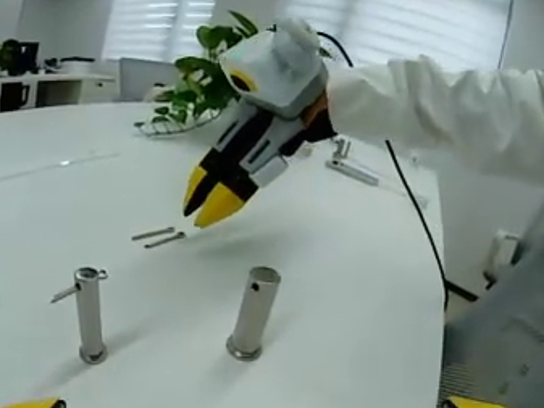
(1) Can you estimate how far the surface at (433, 391) is from the surface at (497, 62) in centimetres? Answer in JSON.
Solution: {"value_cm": 246.8}
(2) What is the direct line distance between the surface at (365, 221) and the surface at (251, 202) in centimetres? Answer in JSON.
Solution: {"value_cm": 20.3}
(3) Say the depth of the surface at (251, 202). I need it in centimetres. Answer in JSON.
Solution: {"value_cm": 50.0}
(4) From the camera, how far is the surface at (497, 62) in centimetres? Answer in JSON.
Solution: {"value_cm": 185.5}
(5) Compute the depth of the surface at (433, 391) in camera coordinates. I need it in centimetres. Answer in JSON.
Solution: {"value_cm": 22.5}
